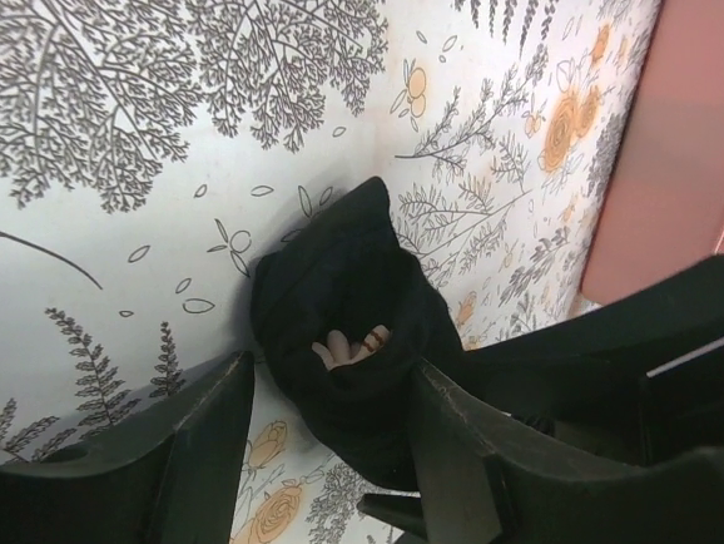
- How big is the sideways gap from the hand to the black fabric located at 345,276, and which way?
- 0.006 m to the right to line up with the black fabric located at 345,276.
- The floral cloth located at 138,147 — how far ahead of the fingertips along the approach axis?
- Something like 0.011 m.
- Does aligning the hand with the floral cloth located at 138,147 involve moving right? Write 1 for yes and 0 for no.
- 0
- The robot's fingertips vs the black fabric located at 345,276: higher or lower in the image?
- The robot's fingertips are lower in the image.
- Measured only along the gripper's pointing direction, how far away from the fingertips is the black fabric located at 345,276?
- It's 0.020 m.
